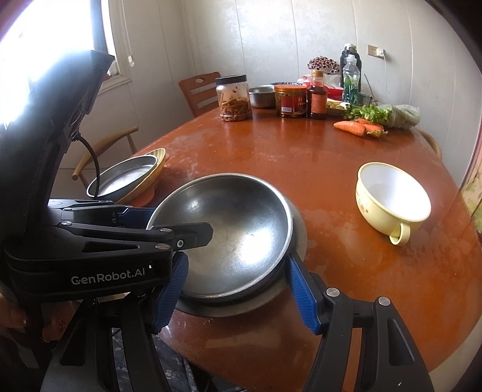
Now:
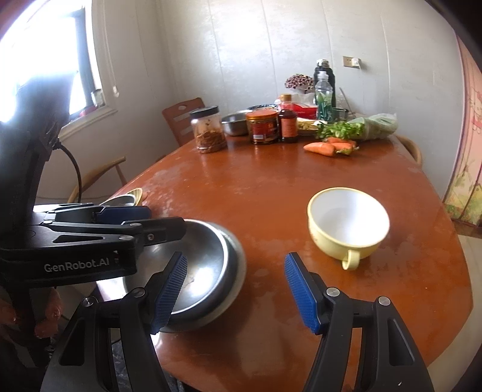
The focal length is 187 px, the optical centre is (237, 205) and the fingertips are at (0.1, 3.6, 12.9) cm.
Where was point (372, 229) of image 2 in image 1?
[416, 207]
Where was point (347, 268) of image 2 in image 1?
[398, 242]
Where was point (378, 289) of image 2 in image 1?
[418, 269]
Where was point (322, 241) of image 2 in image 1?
[375, 212]
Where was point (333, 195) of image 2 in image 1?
[376, 170]
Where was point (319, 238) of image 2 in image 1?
[372, 208]
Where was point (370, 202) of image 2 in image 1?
[412, 182]
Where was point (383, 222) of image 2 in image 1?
[424, 202]
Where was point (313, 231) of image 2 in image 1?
[364, 202]
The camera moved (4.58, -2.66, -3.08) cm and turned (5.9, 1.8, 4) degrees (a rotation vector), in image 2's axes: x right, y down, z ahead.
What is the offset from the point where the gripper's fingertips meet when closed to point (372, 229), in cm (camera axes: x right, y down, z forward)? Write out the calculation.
In image 1: (416, 207)
Lens distortion: too large to triangulate
Estimated depth ≈ 20.4 cm
Right of the camera ≈ 18.5 cm
Down from the camera ≈ 3.1 cm
Offset = (right, down, depth) - fingertips = (18.5, 3.1, 20.4) - (0.1, 3.6, 12.9) = (18.4, -0.5, 7.5) cm
If I closed now, would that point be between the fingertips? no
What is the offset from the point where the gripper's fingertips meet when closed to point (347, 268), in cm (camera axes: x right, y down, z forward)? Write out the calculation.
In image 1: (398, 242)
Lens distortion: too large to triangulate
Estimated depth ≈ 16.8 cm
Right of the camera ≈ 11.9 cm
Down from the camera ≈ 6.8 cm
Offset = (right, down, depth) - fingertips = (11.9, 6.8, 16.8) - (0.1, 3.6, 12.9) = (11.8, 3.2, 3.9) cm
If I closed now, would that point be between the fingertips? no
